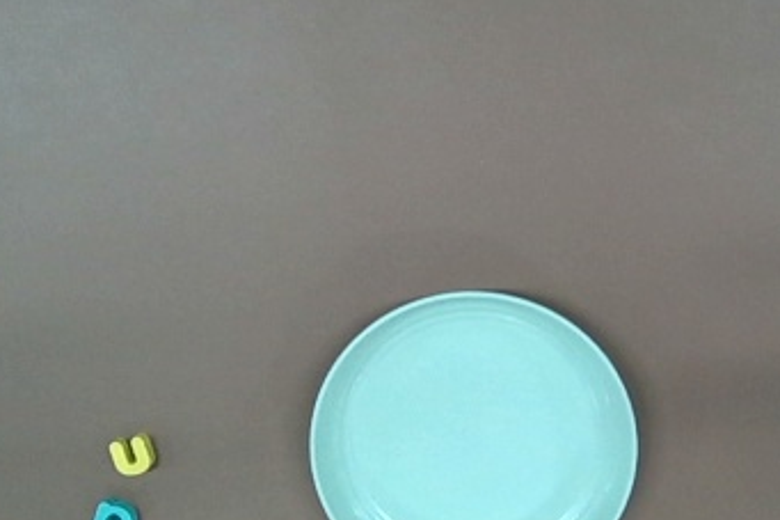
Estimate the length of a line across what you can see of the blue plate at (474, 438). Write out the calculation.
Real size: about 19.7 cm
Opposite edges: (312, 445), (637, 445)
Apparent size = 637 - 312 = 325 px
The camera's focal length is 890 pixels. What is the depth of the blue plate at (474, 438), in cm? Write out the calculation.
Depth = focal length * real size / apparent size = 890 * 19.7 / 325 = 53.9 cm
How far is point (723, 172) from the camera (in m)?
0.524
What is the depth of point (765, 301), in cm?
54.0
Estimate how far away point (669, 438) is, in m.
0.558
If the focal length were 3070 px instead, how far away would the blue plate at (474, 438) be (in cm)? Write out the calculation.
Depth = focal length * real size / apparent size = 3070 * 19.7 / 325 = 186.1 cm
